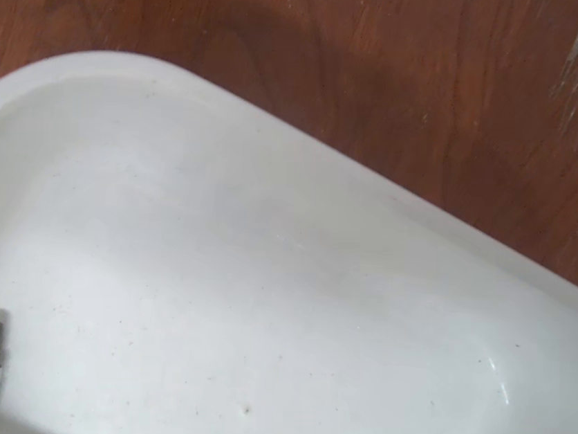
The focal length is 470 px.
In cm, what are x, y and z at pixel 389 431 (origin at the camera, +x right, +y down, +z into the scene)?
(4.1, 8.6, 20.8)

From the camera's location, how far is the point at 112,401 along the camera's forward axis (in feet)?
0.543

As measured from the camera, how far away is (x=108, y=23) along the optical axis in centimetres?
16.7

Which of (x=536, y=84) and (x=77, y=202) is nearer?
(x=77, y=202)

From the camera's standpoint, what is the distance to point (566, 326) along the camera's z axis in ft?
0.597

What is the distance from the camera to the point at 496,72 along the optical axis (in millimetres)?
227

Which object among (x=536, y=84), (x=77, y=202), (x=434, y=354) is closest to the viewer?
(x=77, y=202)

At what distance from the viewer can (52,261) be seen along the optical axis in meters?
0.158

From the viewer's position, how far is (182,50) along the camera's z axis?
0.583ft

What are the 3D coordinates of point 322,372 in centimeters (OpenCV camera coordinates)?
(1.2, 6.1, 19.6)

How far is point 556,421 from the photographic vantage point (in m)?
0.204

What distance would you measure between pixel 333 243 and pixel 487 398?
0.099 m

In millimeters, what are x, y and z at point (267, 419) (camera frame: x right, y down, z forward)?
(-10, 78, 188)

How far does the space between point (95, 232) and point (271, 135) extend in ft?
0.253

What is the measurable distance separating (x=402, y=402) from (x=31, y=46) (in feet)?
0.654

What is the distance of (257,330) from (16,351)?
94mm

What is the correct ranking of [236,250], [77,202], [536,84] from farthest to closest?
[536,84] → [236,250] → [77,202]

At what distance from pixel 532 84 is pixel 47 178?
0.206m

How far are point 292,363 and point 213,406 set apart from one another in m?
0.036

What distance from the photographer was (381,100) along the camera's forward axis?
0.684ft

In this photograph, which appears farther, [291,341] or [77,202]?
[291,341]

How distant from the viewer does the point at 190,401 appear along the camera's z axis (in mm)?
177
